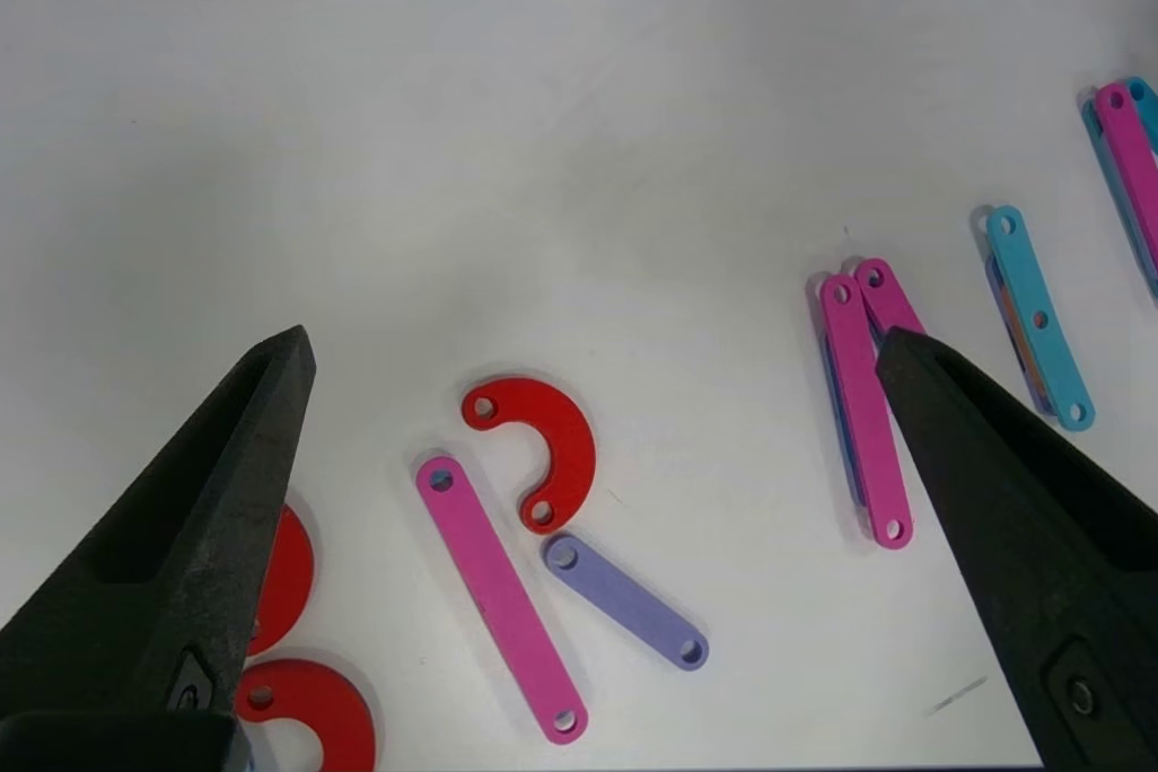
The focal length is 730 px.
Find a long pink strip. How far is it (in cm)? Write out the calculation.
Location: (845, 315)
Endpoints: (835, 274), (894, 549)
Size in the image = √((894 − 835)² + (549 − 274)²) = 281 px
Physical size ≈ 13.1 cm
Depth = focal length × physical size ÷ size in the image = 730 × 13.1 ÷ 281 = 34.0 cm
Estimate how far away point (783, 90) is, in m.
0.349
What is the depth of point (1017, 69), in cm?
37.9
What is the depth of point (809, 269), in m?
0.346
